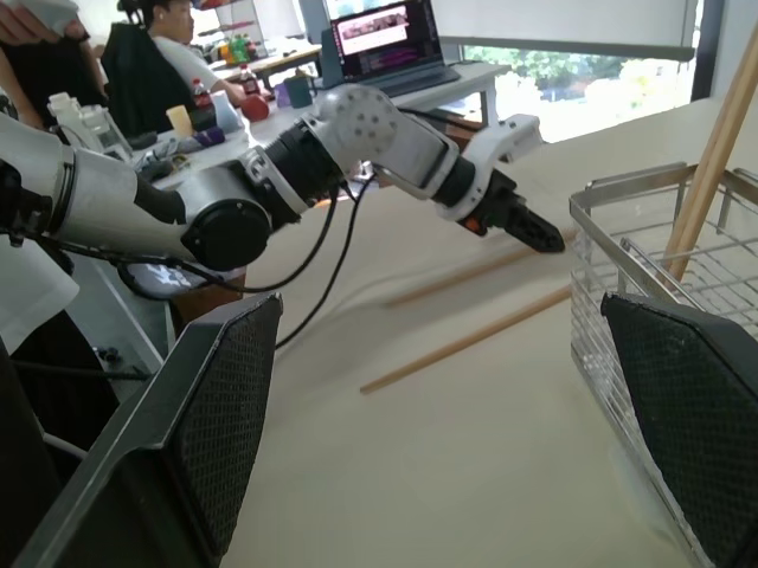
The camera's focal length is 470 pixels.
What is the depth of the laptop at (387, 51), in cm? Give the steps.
Physical size: about 25.8 cm
Edge pixels: (340, 64), (438, 38)
Size in the image = sqrt((438 - 340)^2 + (64 - 38)^2) = 101 px
Distance from the camera = focal length * physical size / size in the image = 470 * 25.8 / 101 = 120.1 cm
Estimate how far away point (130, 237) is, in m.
0.326
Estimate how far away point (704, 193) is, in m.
0.254
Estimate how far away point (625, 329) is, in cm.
9.4
